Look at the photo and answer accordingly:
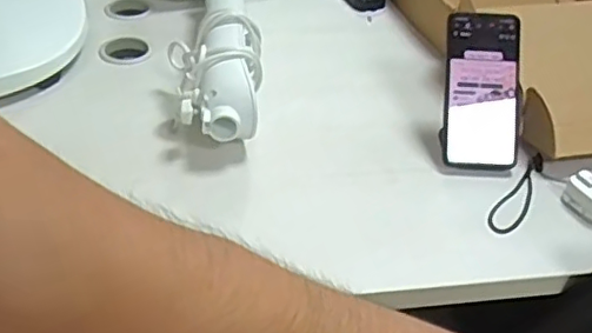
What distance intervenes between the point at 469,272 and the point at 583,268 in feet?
0.344

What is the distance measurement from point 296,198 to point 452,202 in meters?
0.154

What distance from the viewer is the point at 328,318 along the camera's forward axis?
21.2 cm

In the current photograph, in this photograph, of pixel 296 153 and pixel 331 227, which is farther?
pixel 296 153

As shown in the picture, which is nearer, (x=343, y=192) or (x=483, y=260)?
(x=483, y=260)

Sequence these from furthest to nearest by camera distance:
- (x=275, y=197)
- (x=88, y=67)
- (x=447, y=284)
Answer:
(x=88, y=67)
(x=275, y=197)
(x=447, y=284)

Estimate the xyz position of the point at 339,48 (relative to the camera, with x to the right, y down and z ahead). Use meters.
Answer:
(0.058, -0.157, 0.909)

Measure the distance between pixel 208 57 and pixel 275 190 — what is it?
162mm

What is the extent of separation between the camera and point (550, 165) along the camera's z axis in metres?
0.722

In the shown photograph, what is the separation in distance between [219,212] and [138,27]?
399mm

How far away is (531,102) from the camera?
721mm

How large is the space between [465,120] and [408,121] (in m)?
0.486

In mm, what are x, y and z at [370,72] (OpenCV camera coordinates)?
(94, -120, 868)

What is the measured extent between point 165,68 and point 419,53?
336mm

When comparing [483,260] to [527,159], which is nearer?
[483,260]

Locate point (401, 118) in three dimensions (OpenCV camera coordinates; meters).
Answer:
(0.123, -0.056, 0.789)

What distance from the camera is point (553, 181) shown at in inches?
27.62

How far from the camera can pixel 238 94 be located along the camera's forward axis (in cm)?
68.4

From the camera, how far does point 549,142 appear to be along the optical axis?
71.3 centimetres

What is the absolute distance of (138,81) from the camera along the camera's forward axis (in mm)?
821

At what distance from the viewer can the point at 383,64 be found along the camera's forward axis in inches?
34.91

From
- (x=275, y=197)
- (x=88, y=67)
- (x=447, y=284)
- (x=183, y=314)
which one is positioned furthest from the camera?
(x=88, y=67)

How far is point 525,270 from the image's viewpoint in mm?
612
